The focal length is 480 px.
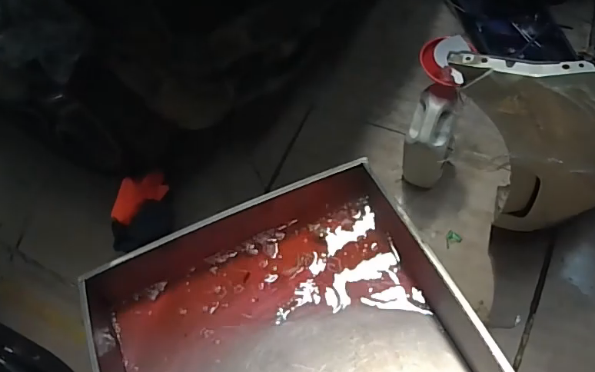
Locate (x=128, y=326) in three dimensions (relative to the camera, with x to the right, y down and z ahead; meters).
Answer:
(-0.264, 0.203, 0.669)

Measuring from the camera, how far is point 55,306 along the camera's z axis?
1317 millimetres

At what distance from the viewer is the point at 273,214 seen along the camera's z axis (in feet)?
2.389

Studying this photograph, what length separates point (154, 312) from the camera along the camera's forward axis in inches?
26.68

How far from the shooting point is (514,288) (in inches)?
44.67

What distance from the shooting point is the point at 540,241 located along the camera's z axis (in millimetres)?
1184

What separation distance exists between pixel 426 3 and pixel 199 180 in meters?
1.047

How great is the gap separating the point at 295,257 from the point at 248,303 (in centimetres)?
9.7

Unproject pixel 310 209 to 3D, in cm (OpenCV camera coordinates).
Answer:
(2.0, 3.6, 72.7)

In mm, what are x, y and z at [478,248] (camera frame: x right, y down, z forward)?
(481, 160, 1193)

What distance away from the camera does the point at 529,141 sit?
779 millimetres

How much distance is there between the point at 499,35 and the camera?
4.872 ft

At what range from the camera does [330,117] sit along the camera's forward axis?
1.448 metres

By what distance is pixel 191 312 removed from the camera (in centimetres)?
67.3

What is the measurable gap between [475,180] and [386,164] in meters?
0.260
